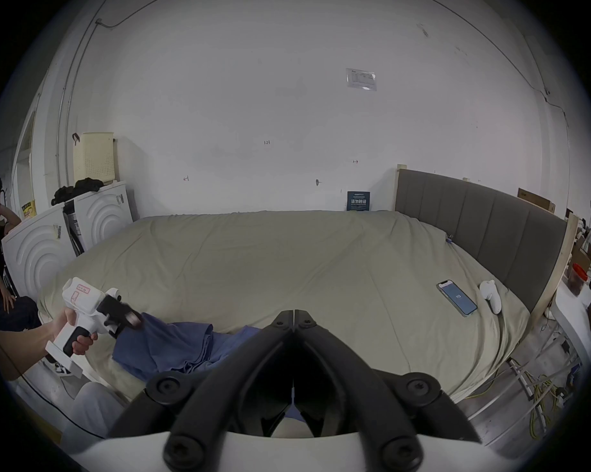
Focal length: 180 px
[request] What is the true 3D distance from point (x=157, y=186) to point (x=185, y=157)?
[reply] 37.1 centimeters
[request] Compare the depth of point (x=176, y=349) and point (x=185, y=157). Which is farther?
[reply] point (x=185, y=157)
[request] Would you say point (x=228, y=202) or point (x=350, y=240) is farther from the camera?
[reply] point (x=228, y=202)
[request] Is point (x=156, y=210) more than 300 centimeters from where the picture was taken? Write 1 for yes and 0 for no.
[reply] 0
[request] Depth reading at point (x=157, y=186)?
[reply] 120.2 centimeters
